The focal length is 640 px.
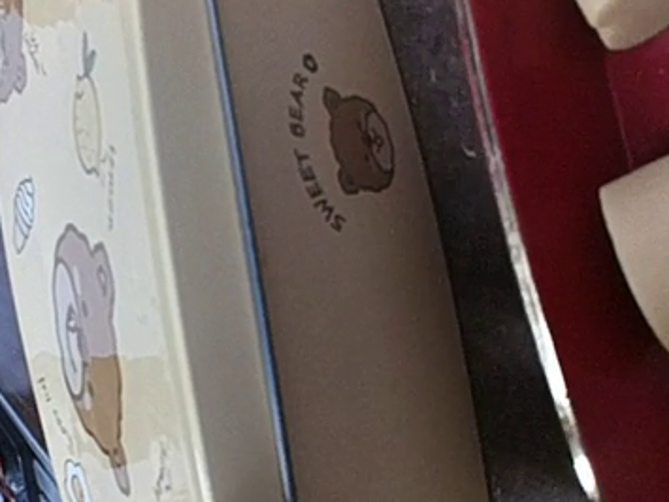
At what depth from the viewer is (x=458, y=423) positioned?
11.4cm

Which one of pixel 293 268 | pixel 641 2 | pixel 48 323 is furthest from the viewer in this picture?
pixel 48 323

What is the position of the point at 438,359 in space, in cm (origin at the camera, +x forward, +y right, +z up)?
(11.3, 1.9, -1.9)

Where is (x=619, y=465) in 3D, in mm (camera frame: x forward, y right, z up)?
(75, 38, -28)

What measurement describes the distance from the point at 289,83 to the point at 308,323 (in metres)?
0.038

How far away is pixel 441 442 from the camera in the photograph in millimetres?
110

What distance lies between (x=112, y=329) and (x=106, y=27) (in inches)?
2.09

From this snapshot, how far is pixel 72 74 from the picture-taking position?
11.3cm

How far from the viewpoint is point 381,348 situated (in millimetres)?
104

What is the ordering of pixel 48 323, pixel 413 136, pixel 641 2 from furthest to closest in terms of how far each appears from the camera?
pixel 48 323, pixel 413 136, pixel 641 2

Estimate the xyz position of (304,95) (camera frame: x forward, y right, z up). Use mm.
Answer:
(102, -5, 25)

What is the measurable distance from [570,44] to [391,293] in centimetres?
5.0

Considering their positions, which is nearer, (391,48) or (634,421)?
(634,421)

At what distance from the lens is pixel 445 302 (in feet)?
0.382

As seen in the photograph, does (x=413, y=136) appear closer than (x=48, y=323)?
Yes

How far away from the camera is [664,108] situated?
0.273 ft

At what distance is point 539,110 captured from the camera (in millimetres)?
82

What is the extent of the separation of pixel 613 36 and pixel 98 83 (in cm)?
8.2

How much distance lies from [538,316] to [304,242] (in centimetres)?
3.7

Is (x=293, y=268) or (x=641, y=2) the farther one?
(x=293, y=268)

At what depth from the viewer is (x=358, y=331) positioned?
0.101 meters

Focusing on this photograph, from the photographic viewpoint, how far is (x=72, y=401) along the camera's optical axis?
0.137 metres

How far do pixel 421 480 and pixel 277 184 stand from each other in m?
0.055
